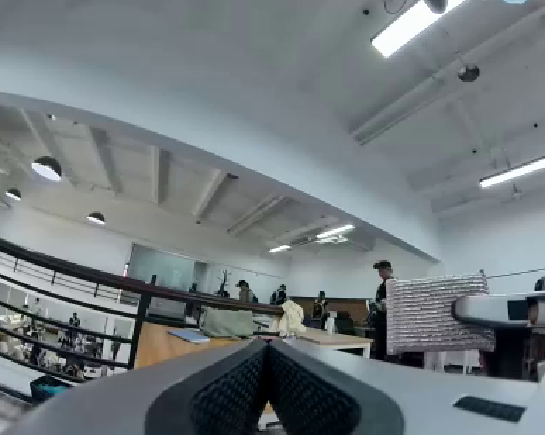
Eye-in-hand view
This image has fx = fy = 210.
range offset the spot at pixel (x=347, y=266) behind the spot at pixel (x=434, y=154) (metres): 2.6
the scrubber seen at (x=433, y=311) depth (metres): 0.2
camera range to the spot at pixel (x=142, y=164) (metres): 4.2
camera depth of the spot at pixel (x=245, y=109) (metres): 2.1
estimated 3D distance, the spot at pixel (x=347, y=266) to the scrubber seen at (x=433, y=311) (metres): 5.7
the spot at pixel (x=435, y=65) depth value (metres): 1.8
sensor-to-spot at pixel (x=248, y=211) distance (metres): 5.6
the spot at pixel (x=303, y=109) z distance from camera (metres): 2.5
